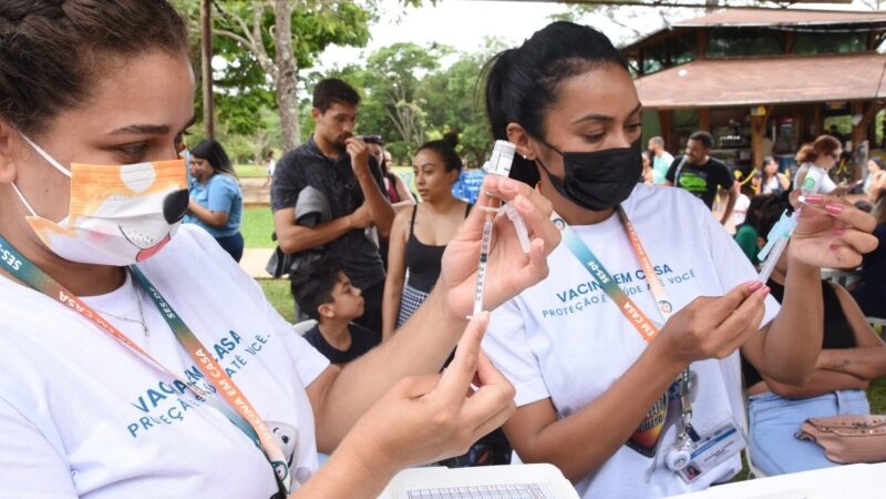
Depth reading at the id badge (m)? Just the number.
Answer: 1.028
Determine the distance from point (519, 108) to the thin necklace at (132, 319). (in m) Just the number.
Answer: 0.556
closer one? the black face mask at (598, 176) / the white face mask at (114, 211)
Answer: white face mask
